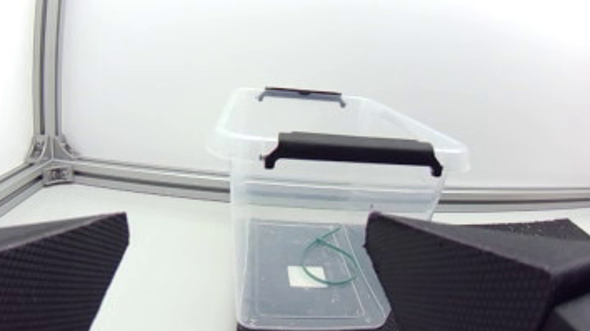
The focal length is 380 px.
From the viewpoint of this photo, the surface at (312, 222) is 26.7 centimetres away.
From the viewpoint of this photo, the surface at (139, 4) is 54.5 centimetres away.
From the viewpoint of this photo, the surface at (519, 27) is 60.7 centimetres away.
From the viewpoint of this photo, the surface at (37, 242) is 5.7 centimetres away.
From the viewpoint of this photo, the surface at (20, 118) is 50.2 centimetres away.
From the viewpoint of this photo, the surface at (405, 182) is 25.5 centimetres away.
